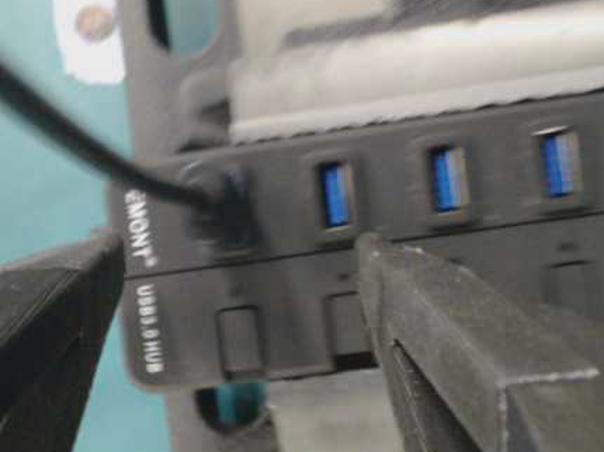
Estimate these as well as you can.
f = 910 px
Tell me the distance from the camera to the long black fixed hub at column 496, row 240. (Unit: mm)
172 mm.
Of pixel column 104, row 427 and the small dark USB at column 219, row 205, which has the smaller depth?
The small dark USB at column 219, row 205.
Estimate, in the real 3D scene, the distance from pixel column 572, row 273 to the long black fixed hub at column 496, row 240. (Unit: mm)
15 mm.
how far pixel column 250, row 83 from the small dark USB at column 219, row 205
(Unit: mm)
28 mm.
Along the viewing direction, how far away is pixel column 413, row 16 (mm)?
181 mm.
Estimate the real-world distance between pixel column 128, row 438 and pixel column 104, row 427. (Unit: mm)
7 mm.
